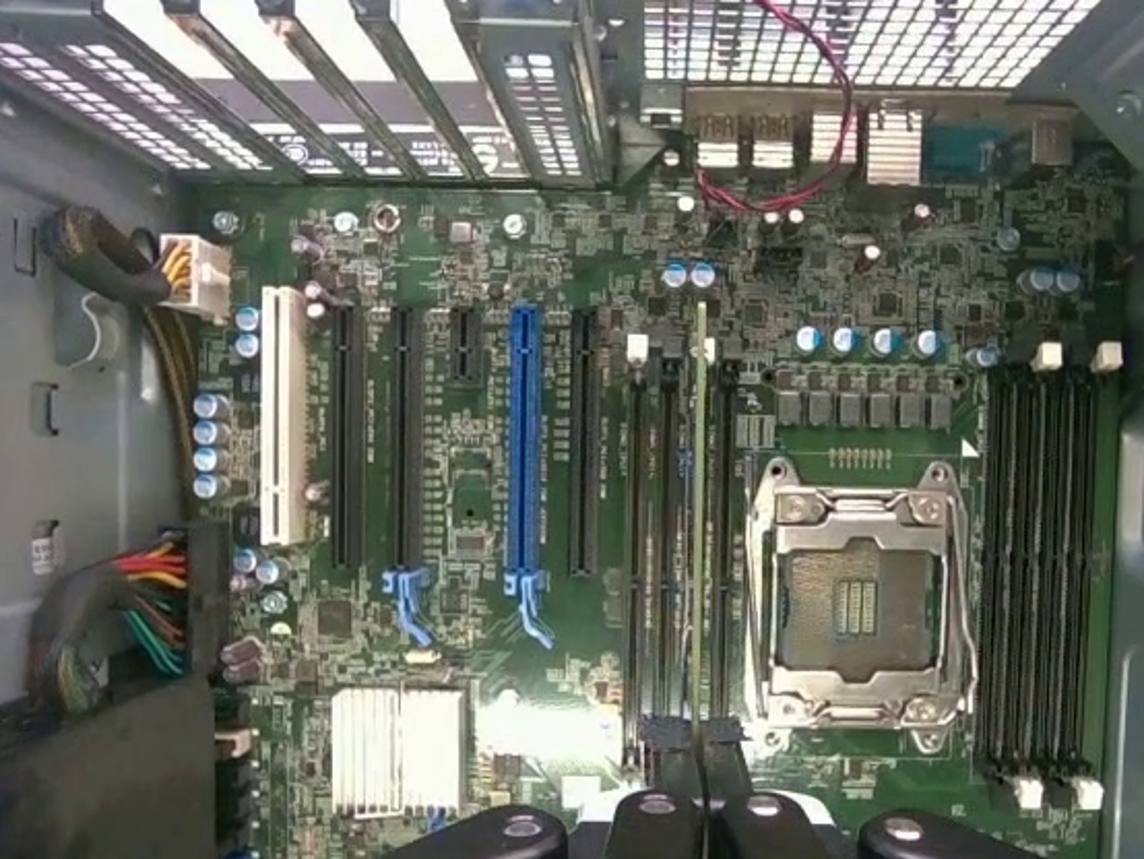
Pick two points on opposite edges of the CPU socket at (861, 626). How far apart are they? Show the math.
True span: about 8.3 cm
Edge pixels: (861, 488), (861, 725)
Span in the image = 725 - 488 = 237 px
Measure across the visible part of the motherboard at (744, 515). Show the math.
True span: about 30.6 cm
Edge pixels: (232, 524), (1112, 510)
Span in the image = sqrt((1112 - 232)^2 + (524 - 510)^2) = 880 px
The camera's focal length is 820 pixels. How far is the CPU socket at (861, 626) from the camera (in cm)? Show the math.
Depth = focal length * true span / span in the image = 820 * 8.3 / 237 = 28.7 cm
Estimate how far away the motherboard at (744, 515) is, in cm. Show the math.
Depth = focal length * true span / span in the image = 820 * 30.6 / 880 = 28.5 cm
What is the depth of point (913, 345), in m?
0.278
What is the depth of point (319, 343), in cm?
27.9
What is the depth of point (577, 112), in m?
0.216
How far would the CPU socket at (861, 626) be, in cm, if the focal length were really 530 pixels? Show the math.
Depth = focal length * true span / span in the image = 530 * 8.3 / 237 = 18.6 cm
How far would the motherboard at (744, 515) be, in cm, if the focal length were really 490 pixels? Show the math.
Depth = focal length * true span / span in the image = 490 * 30.6 / 880 = 17.0 cm
